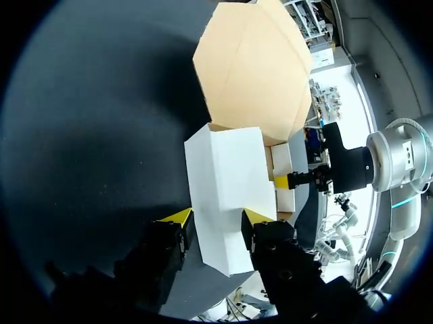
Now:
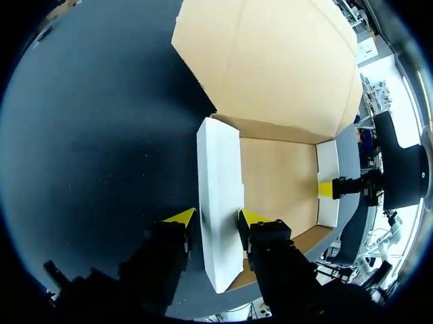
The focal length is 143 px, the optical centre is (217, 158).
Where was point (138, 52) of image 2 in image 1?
[127, 50]
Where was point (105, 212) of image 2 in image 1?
[102, 224]
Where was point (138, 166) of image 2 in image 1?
[134, 171]
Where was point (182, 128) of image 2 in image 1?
[171, 134]
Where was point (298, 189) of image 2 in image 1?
hidden
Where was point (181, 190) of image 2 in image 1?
[175, 191]
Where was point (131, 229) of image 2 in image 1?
[132, 236]
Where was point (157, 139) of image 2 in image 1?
[150, 143]
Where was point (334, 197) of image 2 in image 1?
[290, 188]
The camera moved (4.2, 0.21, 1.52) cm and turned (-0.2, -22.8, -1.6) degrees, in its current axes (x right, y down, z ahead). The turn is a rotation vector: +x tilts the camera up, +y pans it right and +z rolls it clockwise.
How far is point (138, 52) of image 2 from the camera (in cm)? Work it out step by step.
In image 1: (127, 50)
Lens distortion: too large to triangulate
Depth by eye ≈ 11.0 cm
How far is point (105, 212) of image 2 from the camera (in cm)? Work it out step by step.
In image 1: (102, 224)
Lens distortion: too large to triangulate
Depth by eye ≈ 8.7 cm
